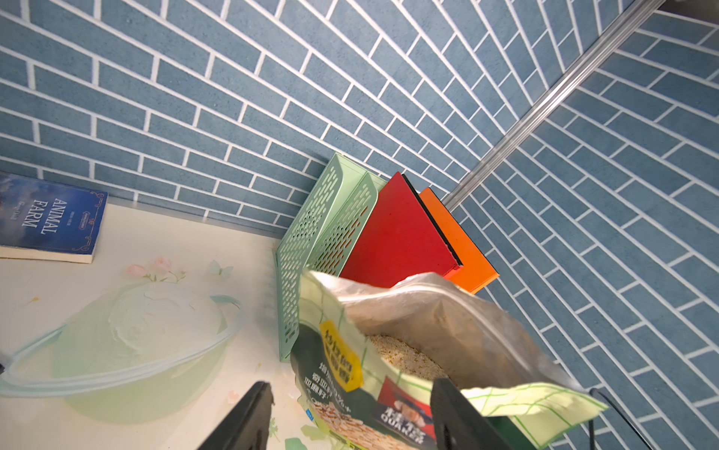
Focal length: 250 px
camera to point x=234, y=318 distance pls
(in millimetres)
459 mm
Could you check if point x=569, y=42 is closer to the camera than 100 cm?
yes
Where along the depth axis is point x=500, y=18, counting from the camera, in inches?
19.0 in
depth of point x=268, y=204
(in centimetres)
61.8 cm
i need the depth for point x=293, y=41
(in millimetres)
406 mm
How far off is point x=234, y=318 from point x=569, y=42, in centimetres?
91.1 cm
